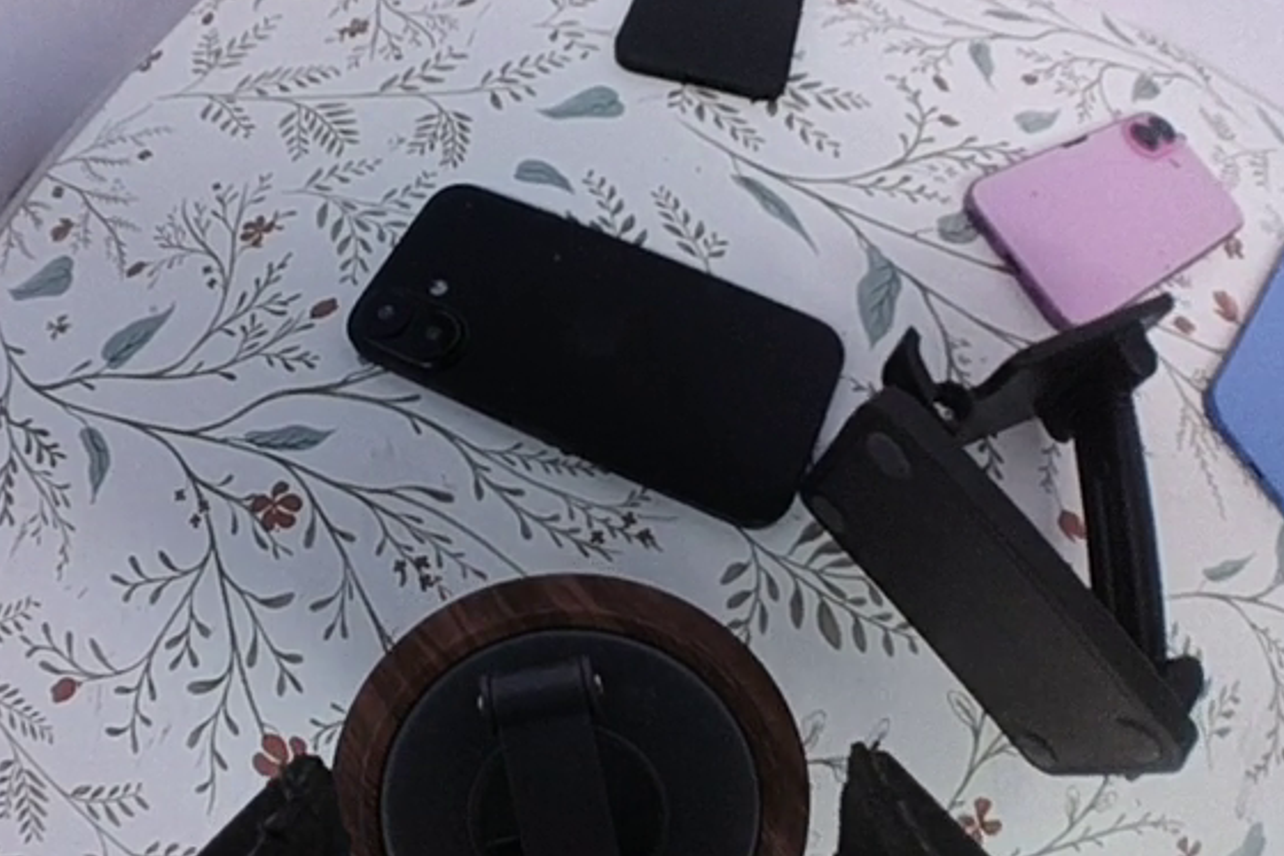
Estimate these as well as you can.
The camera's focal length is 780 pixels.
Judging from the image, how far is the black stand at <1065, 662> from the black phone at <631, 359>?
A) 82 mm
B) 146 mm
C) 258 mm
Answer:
B) 146 mm
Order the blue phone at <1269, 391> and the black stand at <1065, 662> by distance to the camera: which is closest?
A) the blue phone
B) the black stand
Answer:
B) the black stand
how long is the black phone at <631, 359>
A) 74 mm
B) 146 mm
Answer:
B) 146 mm
